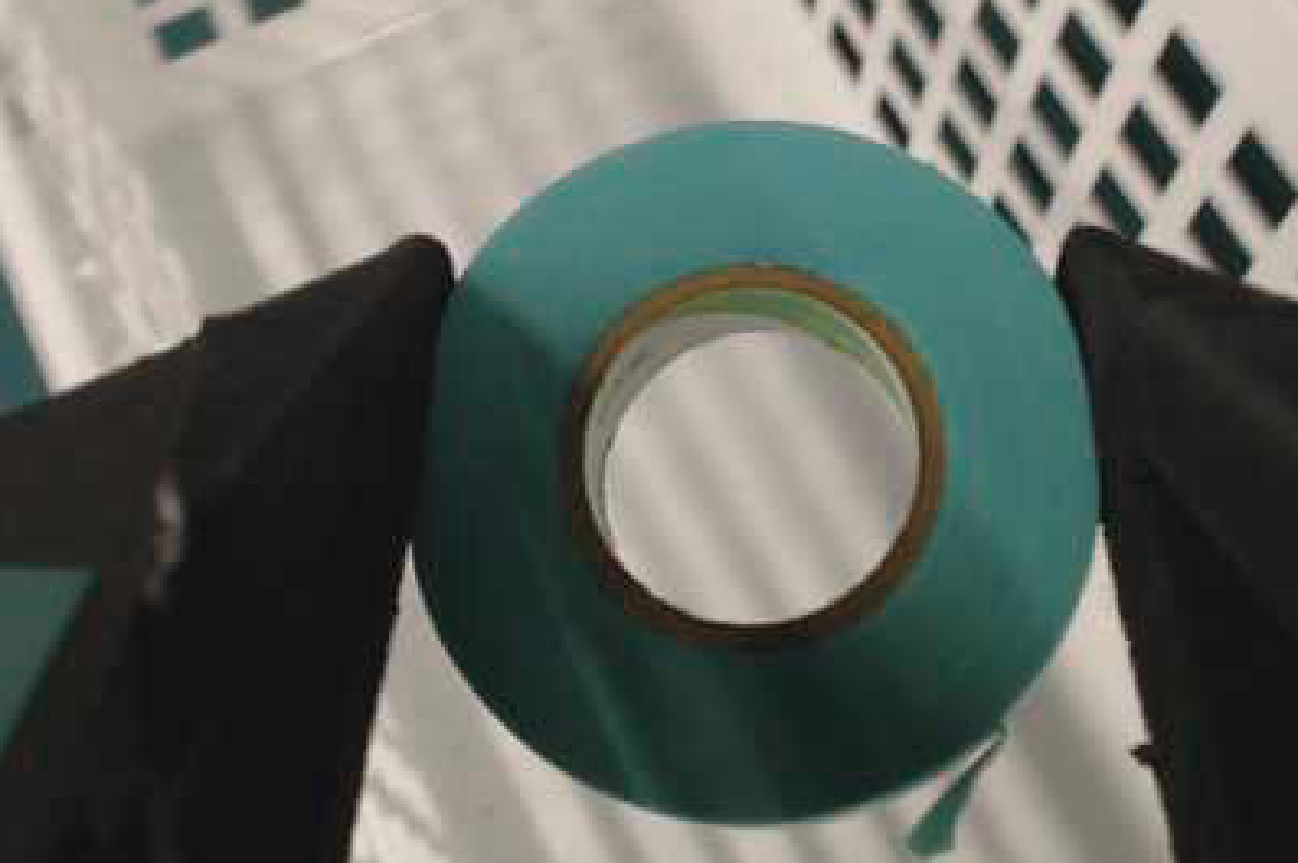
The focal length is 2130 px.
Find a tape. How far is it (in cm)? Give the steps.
Pixel: (688, 236)
Edge pixels: (719, 818), (806, 127)
Apparent size = sqrt((806 - 719)**2 + (818 - 127)**2) = 696 px
True size ~ 4.9 cm
Distance = focal length * true size / apparent size = 2130 * 4.9 / 696 = 15.0 cm
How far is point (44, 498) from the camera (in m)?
0.097
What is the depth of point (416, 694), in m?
0.317
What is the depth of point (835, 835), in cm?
31.0
